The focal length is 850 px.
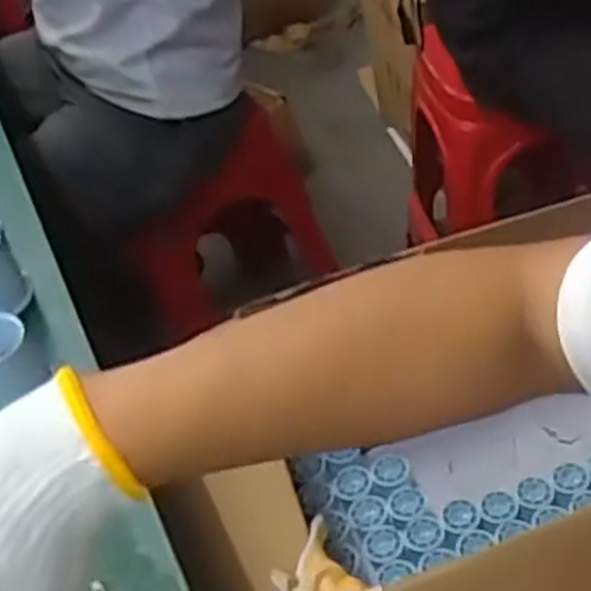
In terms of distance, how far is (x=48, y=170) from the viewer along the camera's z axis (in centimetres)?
128.2

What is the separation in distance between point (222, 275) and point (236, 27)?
30.42 inches

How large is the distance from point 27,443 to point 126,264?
1.07 m

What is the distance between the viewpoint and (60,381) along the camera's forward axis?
378 mm

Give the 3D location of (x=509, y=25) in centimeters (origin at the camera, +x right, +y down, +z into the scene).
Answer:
(32.1, -39.5, 127.6)

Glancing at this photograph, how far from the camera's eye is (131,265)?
1417mm

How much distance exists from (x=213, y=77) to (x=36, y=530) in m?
0.99

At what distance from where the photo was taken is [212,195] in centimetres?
134.2

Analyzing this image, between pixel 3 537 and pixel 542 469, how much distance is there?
3.053ft

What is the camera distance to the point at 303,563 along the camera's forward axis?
804 mm

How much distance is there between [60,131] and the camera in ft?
4.08

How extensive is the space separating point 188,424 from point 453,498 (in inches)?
33.03

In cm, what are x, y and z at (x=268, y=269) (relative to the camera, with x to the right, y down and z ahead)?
(-5.1, -5.1, 198.2)

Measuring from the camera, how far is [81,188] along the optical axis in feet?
4.26

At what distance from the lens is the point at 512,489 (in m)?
1.15

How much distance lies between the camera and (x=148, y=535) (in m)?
0.50

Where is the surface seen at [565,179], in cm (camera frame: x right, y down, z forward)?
(43.6, -18.8, 134.6)

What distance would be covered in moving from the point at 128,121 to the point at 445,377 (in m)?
0.94
